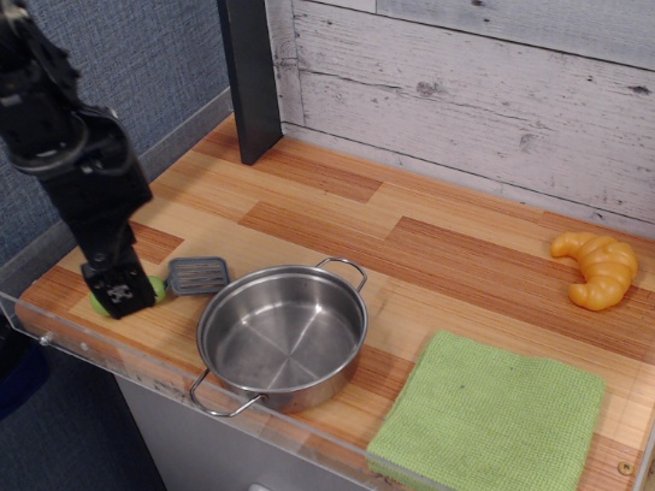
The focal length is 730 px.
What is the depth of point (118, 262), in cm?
38.7
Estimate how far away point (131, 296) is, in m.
0.421
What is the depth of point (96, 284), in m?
0.390
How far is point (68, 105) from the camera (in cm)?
34.8
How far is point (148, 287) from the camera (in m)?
0.411
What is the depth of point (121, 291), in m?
0.389
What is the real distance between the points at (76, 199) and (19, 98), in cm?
6.3
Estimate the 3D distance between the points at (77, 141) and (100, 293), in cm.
8.3
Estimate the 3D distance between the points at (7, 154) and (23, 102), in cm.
3.8
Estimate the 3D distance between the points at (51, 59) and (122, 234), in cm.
14.2
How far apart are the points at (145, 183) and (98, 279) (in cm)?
5.7
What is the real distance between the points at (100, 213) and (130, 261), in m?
0.031
